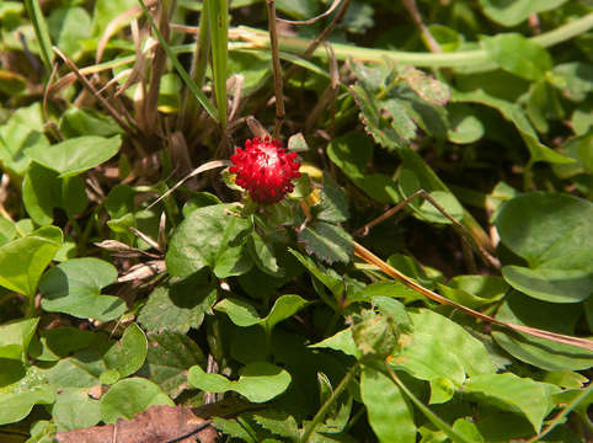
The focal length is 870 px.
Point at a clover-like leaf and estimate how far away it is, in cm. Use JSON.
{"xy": [247, 382], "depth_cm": 13.3}
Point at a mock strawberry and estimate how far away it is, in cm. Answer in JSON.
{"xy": [265, 170], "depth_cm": 13.5}
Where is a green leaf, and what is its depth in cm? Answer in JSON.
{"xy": [518, 123], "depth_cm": 17.1}
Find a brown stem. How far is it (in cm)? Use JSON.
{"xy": [444, 213], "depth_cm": 15.3}
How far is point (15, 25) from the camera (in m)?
0.18
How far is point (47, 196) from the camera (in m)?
0.16
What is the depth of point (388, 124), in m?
0.16
